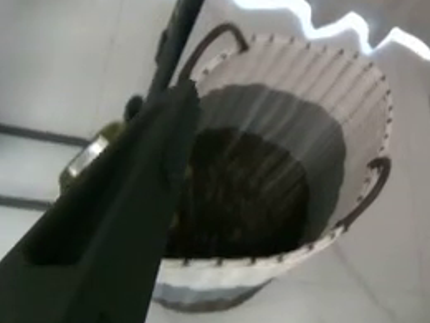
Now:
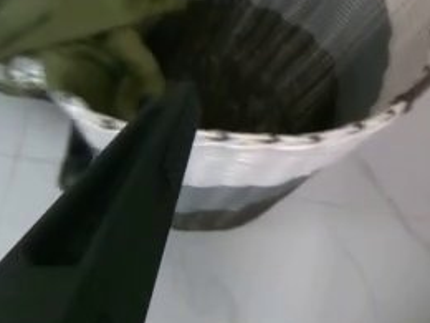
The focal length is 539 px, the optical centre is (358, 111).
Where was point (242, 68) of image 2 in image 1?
[234, 175]
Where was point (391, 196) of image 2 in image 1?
[359, 272]
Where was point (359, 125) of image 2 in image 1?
[310, 247]
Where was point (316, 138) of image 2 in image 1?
[280, 260]
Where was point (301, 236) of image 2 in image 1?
[284, 311]
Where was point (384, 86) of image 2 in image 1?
[338, 201]
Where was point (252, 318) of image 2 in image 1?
out of view
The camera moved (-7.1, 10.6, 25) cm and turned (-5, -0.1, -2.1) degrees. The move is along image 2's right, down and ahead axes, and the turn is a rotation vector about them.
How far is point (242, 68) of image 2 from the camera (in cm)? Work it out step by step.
Same point in image 1: (234, 175)
Lens distortion: small
Without the rotation = (234, 175) rotated by (5, 0.1, 2.1) degrees = (234, 123)
Parallax in y = 123 − 68 = 55 px
Pixels from centre = 123 − 111 = 12 px
Depth = (focal length × move down − pixels from centre × move ahead) / parallax = (539 × 10.6 − 12 × 25) / 55 = (5713.4 − 300) / 55 = 5413.4 / 55 = 98.4 cm
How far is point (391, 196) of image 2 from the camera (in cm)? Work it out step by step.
Same point in image 1: (359, 272)
Lens distortion: small
Without the rotation = (359, 272) rotated by (5, 0.1, 2.1) degrees = (355, 222)
Parallax in x = 355 − 391 = -36 px
Pixels from centre = 355 − 358 = -3 px
Depth = (focal length × move right − pixels from centre × move ahead) / parallax = (539 × (-7.1) − (-3) × 25) / (-36) = (-3826.9 − (-75)) / (-36) = -3751.9 / (-36) = 104.2 cm
